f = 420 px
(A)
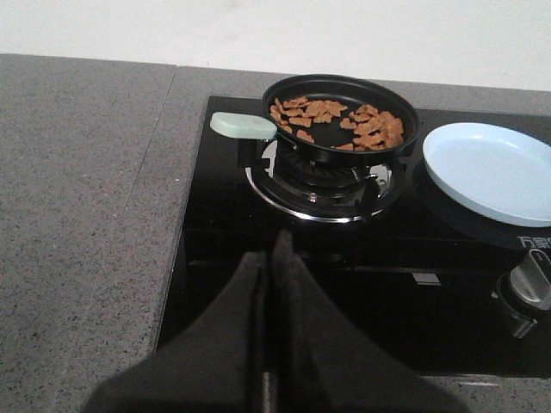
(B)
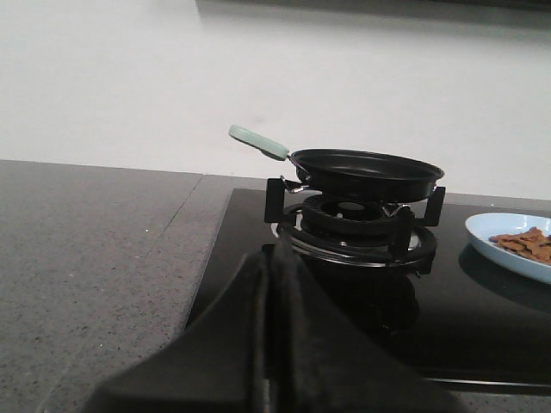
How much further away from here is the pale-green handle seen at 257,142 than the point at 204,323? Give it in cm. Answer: 32.2 centimeters
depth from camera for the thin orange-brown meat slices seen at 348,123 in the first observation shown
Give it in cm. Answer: 45.5 centimeters
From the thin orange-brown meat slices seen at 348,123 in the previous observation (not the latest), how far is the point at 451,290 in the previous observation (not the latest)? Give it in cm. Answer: 19.5 centimeters
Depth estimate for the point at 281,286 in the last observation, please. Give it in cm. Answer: 10.5 centimeters
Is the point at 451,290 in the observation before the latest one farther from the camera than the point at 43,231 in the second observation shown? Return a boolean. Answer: false
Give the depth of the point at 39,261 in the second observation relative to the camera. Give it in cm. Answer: 37.9 centimeters
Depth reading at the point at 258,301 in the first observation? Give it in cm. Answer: 9.7 centimeters
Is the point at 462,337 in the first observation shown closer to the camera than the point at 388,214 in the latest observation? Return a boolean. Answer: true
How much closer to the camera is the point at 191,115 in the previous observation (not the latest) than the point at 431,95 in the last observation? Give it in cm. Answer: 14.3 centimeters
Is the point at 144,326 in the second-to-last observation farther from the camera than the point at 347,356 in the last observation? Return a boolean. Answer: true
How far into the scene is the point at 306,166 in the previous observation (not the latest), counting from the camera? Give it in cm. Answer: 44.3 centimeters
